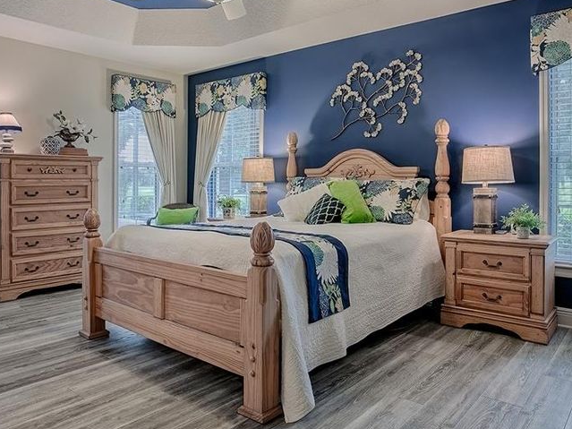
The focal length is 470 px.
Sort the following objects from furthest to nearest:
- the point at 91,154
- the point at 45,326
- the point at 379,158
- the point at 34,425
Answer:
1. the point at 91,154
2. the point at 379,158
3. the point at 45,326
4. the point at 34,425

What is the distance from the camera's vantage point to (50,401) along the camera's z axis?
236 centimetres

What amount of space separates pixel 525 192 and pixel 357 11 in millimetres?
2054

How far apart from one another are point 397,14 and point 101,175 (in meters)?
3.68

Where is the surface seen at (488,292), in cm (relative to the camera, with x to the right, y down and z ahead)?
(147, 56, 347)

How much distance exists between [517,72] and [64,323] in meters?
4.08

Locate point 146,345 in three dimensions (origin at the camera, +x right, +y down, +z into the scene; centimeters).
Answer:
(-94, 88, 316)

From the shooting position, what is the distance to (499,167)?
354 cm

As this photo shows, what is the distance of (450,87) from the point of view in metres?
4.11

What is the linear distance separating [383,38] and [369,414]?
11.5 ft

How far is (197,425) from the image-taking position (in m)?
2.15

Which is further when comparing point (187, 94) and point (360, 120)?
point (187, 94)

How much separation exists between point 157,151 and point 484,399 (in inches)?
186

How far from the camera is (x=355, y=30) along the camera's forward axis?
450 cm

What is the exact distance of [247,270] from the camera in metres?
2.29

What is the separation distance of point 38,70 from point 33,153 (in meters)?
0.89

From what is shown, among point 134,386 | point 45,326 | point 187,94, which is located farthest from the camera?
point 187,94

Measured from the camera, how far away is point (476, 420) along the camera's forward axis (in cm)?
223

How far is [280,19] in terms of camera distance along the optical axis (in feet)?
14.3

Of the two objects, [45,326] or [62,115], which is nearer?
[45,326]

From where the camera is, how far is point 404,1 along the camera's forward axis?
381cm

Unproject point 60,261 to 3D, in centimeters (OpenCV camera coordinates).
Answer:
(-224, 46, 461)

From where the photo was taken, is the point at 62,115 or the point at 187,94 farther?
the point at 187,94
